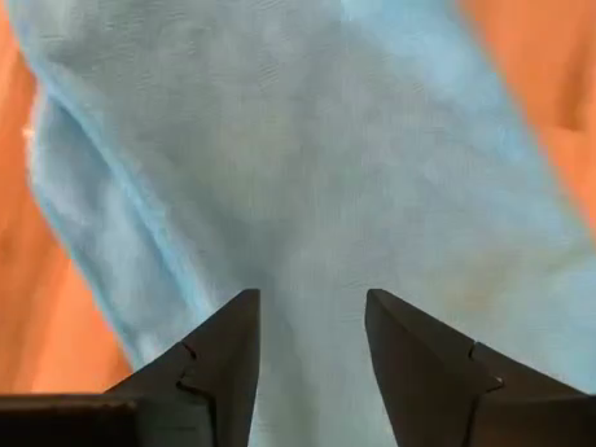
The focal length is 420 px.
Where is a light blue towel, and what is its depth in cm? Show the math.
Location: (285, 150)
Opposite edges: (113, 326), (505, 96)
Apparent span = √((505 − 113)² + (326 − 96)²) = 454 px
True span ≈ 21.1 cm
Depth = focal length × true span / apparent span = 420 × 21.1 / 454 = 19.5 cm
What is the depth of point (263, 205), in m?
0.185
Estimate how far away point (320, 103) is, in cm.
19.3
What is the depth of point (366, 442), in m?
0.181
